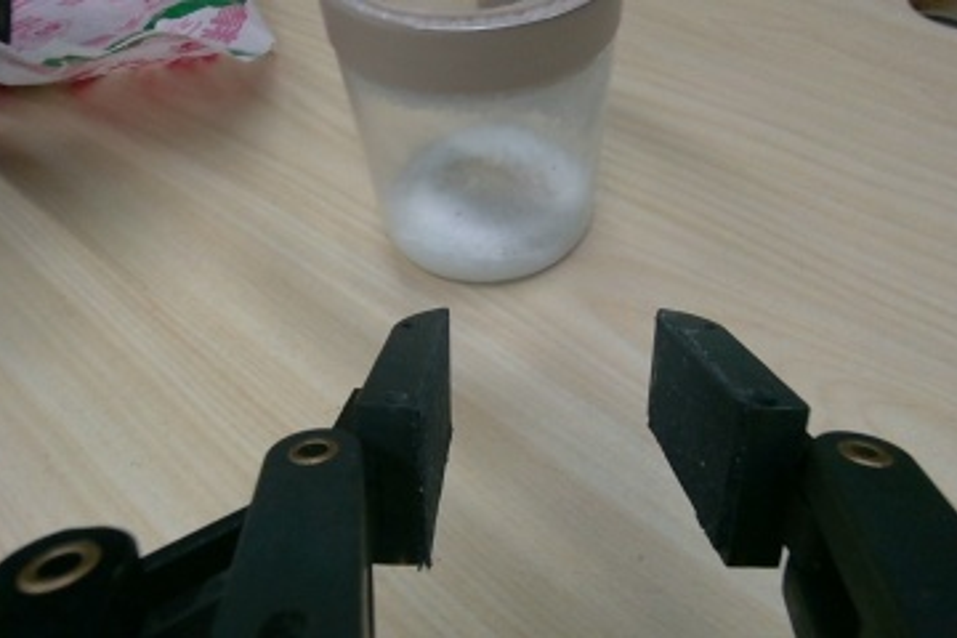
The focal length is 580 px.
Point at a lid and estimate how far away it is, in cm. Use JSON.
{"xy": [421, 46], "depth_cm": 13.6}
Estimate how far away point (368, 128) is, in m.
0.169
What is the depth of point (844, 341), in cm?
18.4
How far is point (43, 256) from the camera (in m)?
0.214
